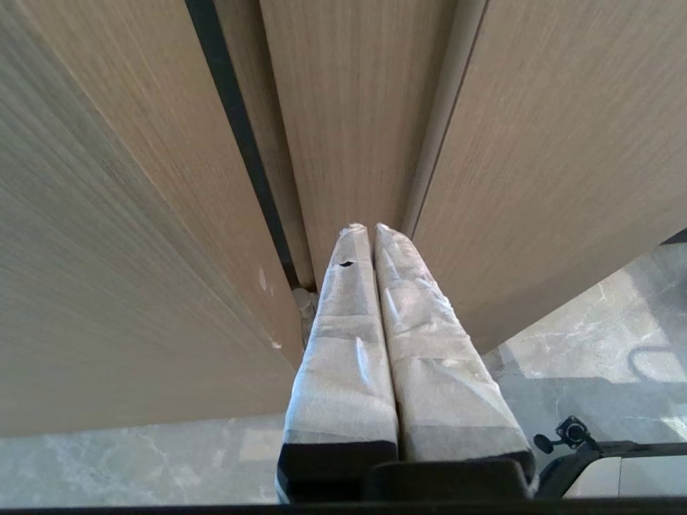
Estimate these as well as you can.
Prompt: For this image, determine the depth of the spot at x=678, y=469. Round it.
Response: 17 inches.

Prompt: Can you tell how far the spot at x=629, y=289 is from the camera? Round it.
Response: 29 inches.

Prompt: As seen in the photo, which lies farther from the camera: the spot at x=608, y=468 or the spot at x=678, y=367?
Response: The spot at x=678, y=367.

Prompt: Assess if the spot at x=673, y=259 is at a larger distance from the camera than the spot at x=654, y=433. (yes/no)
Response: Yes.

Prompt: what's the real distance the spot at x=654, y=433 to the spot at x=673, y=259
Round it.
Response: 11 inches.

Prompt: Less than 40 inches from the camera: is that where the spot at x=597, y=413 is? (yes/no)
Response: Yes.

